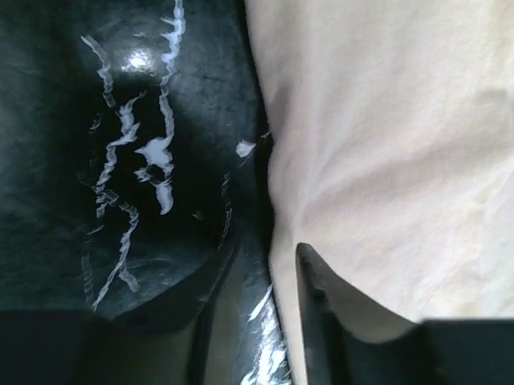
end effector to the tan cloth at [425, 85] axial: 6.2 cm
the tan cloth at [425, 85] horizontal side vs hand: right
